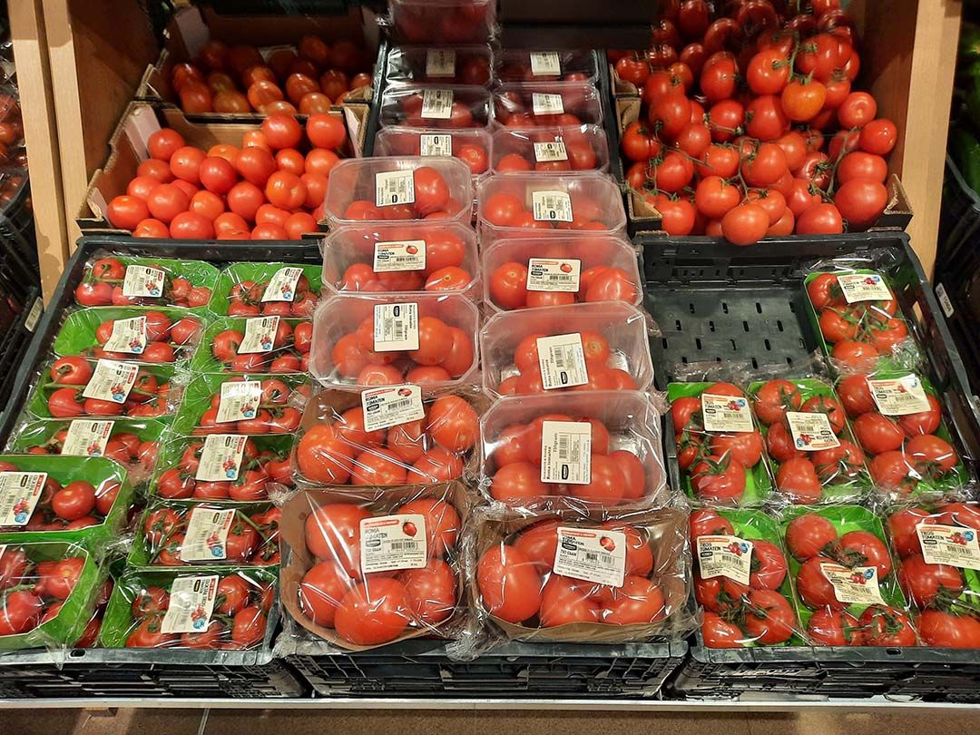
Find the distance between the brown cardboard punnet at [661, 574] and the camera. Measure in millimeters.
From the viewpoint of this photo, the brown cardboard punnet at [661, 574] is 816 mm away.
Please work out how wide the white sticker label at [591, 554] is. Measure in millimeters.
Edge to edge, the white sticker label at [591, 554] spans 66 mm.
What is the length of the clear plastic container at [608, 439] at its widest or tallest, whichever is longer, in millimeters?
The span of the clear plastic container at [608, 439] along its longest direction is 190 mm.
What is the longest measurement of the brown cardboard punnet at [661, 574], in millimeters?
Based on the photo, the length of the brown cardboard punnet at [661, 574] is estimated at 211 mm.
